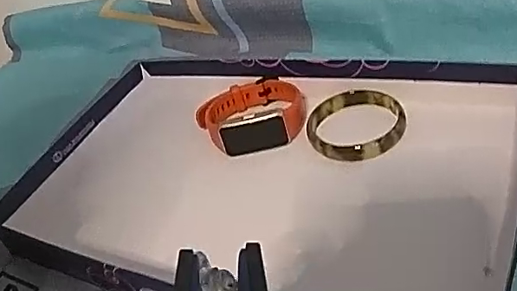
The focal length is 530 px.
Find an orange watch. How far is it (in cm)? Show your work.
Position in the image: (261, 115)
Edges: (205, 129), (305, 104)
Size in pixels = √((305 − 205)² + (129 − 104)²) = 103 px
True size ≈ 6.5 cm
Distance from the camera = focal length × true size / size in pixels = 530 × 6.5 / 103 = 33.4 cm
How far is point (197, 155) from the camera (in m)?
0.353
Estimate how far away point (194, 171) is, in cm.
34.0
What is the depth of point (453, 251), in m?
0.229
